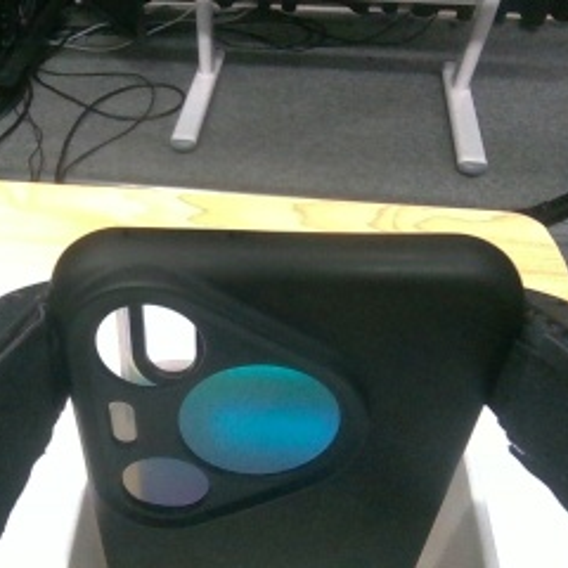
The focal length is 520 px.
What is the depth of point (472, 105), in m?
1.42
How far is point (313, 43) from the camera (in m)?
1.73
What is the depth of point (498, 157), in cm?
135.9
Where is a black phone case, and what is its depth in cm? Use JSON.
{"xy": [289, 403], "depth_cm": 8.8}
